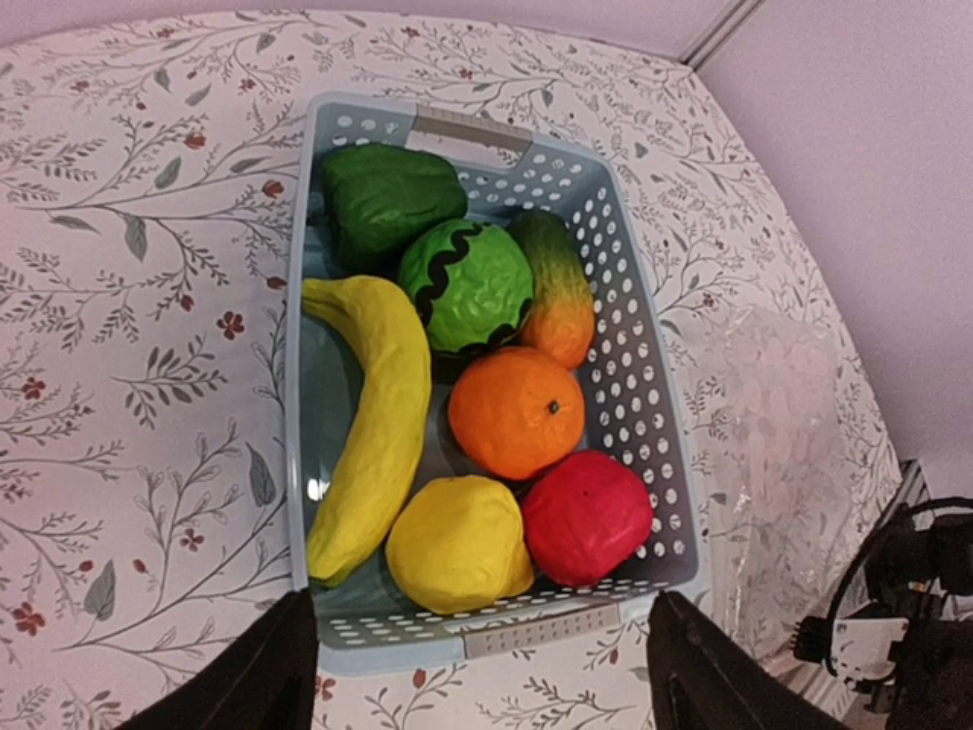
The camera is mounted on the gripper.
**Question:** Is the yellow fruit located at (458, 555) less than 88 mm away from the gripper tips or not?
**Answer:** no

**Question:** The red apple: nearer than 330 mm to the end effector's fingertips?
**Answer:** yes

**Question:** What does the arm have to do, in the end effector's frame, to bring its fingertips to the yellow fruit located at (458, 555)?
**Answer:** left by 11 mm, down by 85 mm and forward by 96 mm

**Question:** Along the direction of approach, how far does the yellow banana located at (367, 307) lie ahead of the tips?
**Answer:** ~174 mm

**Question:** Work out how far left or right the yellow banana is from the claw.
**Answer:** left by 58 mm

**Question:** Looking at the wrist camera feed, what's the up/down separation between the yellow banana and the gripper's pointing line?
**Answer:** up by 2 mm

